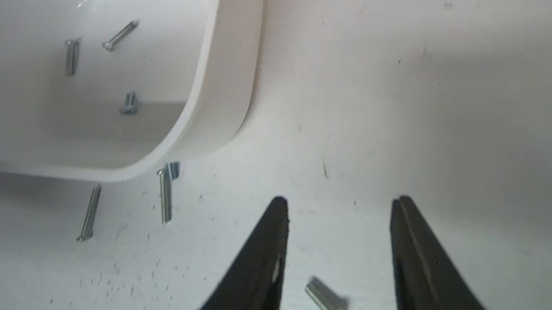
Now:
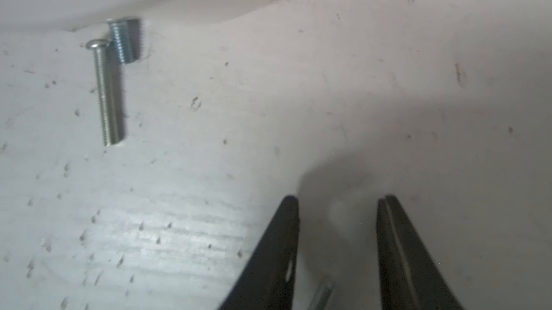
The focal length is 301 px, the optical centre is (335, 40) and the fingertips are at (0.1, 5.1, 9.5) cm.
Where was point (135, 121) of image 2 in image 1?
[175, 210]
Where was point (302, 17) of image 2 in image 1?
[248, 145]
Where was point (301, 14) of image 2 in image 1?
[248, 143]
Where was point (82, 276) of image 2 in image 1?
[152, 295]
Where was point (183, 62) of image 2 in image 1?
[196, 177]
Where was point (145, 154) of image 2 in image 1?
[179, 227]
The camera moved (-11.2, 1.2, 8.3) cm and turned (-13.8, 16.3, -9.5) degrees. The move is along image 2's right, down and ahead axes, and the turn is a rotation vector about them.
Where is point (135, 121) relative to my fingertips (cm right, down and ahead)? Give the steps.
Match in image 1: (175, 210)
Lens distortion: small
With the camera's turn undone = (175, 210) rotated by (13.8, -16.3, 9.5) degrees = (42, 113)
Shift in x = 42 − 135 = -93 px
Pixels from centre = 42 − 335 = -293 px
Depth = (focal length × move right − pixels from centre × move ahead) / shift = (301 × (-11.2) − (-293) × 8.3) / (-93) = (-3371.2 − (-2431.9)) / (-93) = -939.3 / (-93) = 10.1 cm
Right of the camera = (x − centre x) × depth / focal length = (135 − 335) × 10.1 / 301 = -6.7 cm
Down from the camera = (y − centre y) × depth / focal length = (121 − 40) × 10.1 / 301 = 2.7 cm
From the fingertips = (right, down, depth) − fingertips = (-6.7, 2.7, 10.1) − (0.1, 5.1, 9.5) = (-6.8, -2.4, 0.6) cm
Is that point where the fingertips would close? no
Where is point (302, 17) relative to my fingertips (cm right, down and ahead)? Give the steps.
Match in image 1: (248, 145)
Lens distortion: small
With the camera's turn undone = (248, 145) rotated by (13.8, -16.3, 9.5) degrees = (139, 53)
Shift in x = 139 − 302 = -163 px
Pixels from centre = 139 − 335 = -196 px
Depth = (focal length × move right − pixels from centre × move ahead) / shift = (301 × (-11.2) − (-196) × 8.3) / (-163) = (-3371.2 − (-1626.8)) / (-163) = -1744.4 / (-163) = 10.7 cm
Right of the camera = (x − centre x) × depth / focal length = (302 − 335) × 10.7 / 301 = -1.2 cm
Down from the camera = (y − centre y) × depth / focal length = (17 − 40) × 10.7 / 301 = -0.8 cm
From the fingertips = (right, down, depth) − fingertips = (-1.2, -0.8, 10.7) − (0.1, 5.1, 9.5) = (-1.3, -5.9, 1.2) cm
Is that point where the fingertips would close? no
